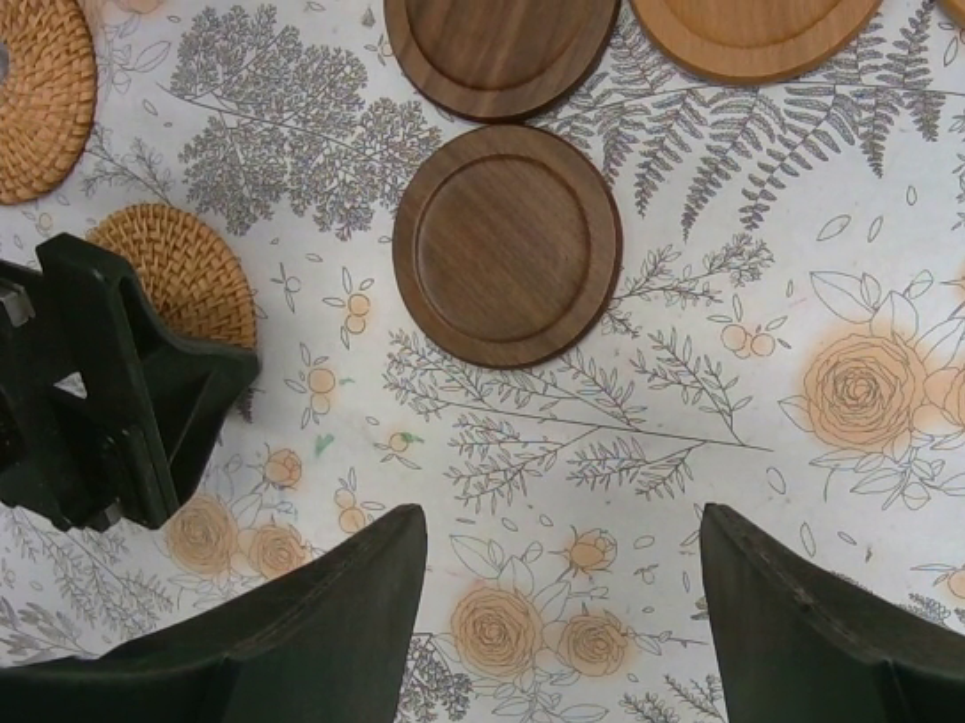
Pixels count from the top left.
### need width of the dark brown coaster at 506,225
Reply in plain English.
The dark brown coaster at 506,225 is approximately 8.9 centimeters in width.

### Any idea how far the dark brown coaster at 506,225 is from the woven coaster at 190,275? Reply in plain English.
Measured point to point, the dark brown coaster at 506,225 and the woven coaster at 190,275 are 14.3 centimeters apart.

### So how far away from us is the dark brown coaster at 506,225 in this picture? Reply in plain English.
Seen from the camera, the dark brown coaster at 506,225 lies at a depth of 25.9 centimeters.

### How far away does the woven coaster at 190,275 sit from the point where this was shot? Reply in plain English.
The woven coaster at 190,275 lies at roughly 29.5 centimeters from the camera.

